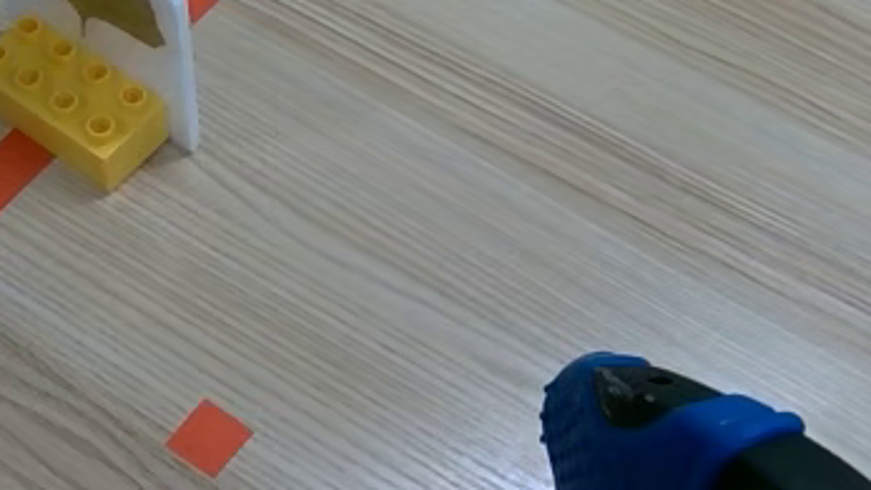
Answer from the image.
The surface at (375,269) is 0.0 centimetres above the table.
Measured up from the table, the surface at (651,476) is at 19.3 centimetres.
